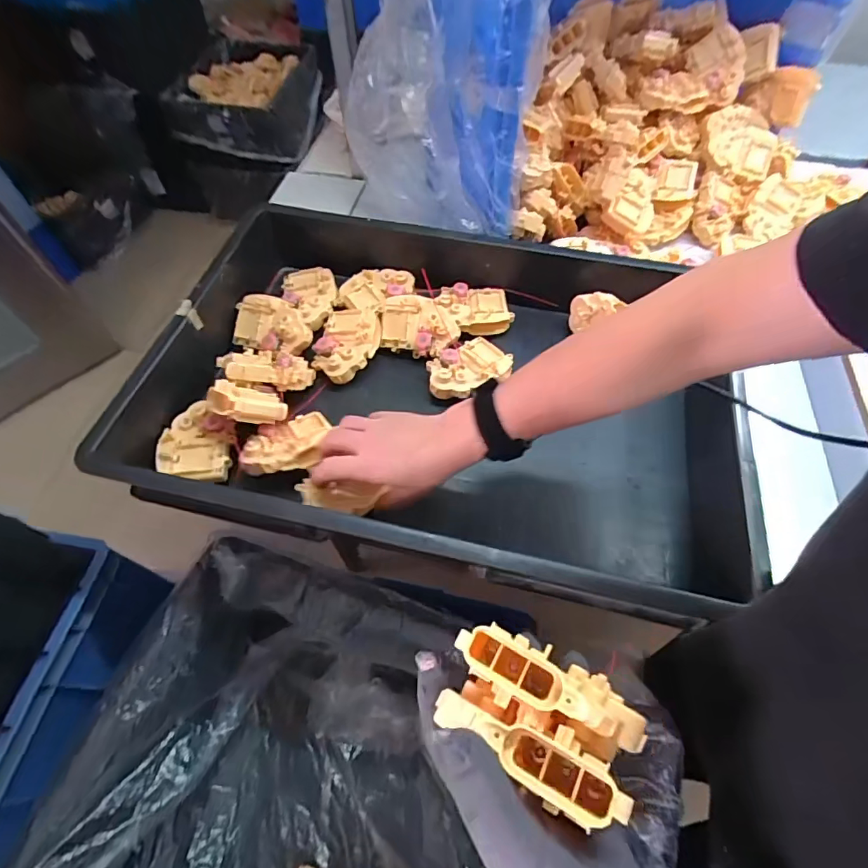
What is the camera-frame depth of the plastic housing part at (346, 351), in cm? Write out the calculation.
Edge pixels: (346, 309), (346, 383)
Real size across the line of sight ~ 9.2 cm
Size in pixels = 383 - 309 = 74 px
Focal length ~ 480 px
Depth = focal length * real size / size in pixels = 480 * 9.2 / 74 = 59.7 cm
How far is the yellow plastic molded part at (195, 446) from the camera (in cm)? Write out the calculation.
Edge pixels: (198, 401), (197, 480)
Real size across the line of sight ~ 8.6 cm
Size in pixels = sqrt((198 - 197)**2 + (480 - 401)**2) = 79 px
Depth = focal length * real size / size in pixels = 480 * 8.6 / 79 = 52.3 cm
